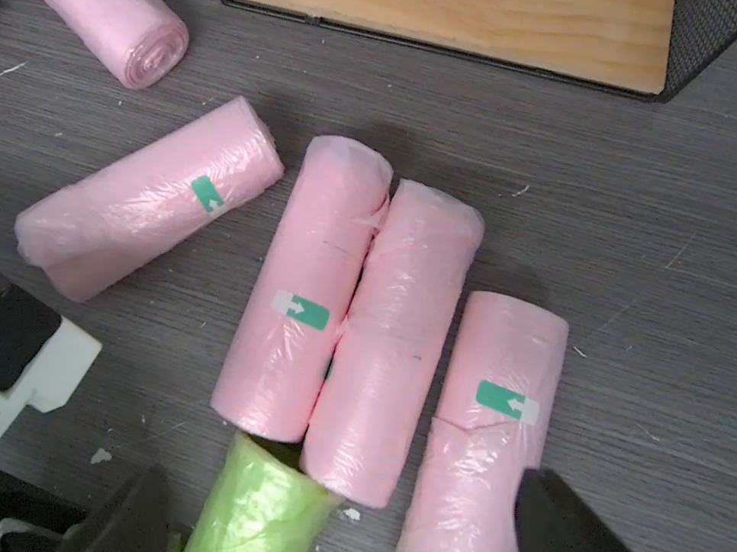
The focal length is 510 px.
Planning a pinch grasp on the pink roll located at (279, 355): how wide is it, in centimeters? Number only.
5
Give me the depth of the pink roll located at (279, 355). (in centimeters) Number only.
24
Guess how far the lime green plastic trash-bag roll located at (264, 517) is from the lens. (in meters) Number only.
0.22
